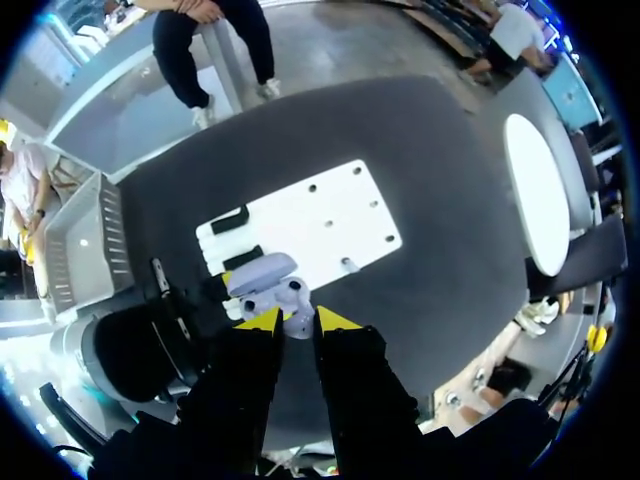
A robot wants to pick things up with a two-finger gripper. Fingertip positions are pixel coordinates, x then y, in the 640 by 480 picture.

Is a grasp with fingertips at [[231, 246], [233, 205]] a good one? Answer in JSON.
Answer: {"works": true}

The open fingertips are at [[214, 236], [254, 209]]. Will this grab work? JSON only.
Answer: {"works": true}

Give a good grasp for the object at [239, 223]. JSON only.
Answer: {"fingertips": [[229, 212], [239, 236]]}

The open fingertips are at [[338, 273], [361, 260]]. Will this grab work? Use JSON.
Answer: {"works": true}

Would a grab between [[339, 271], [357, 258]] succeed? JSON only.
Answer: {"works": true}

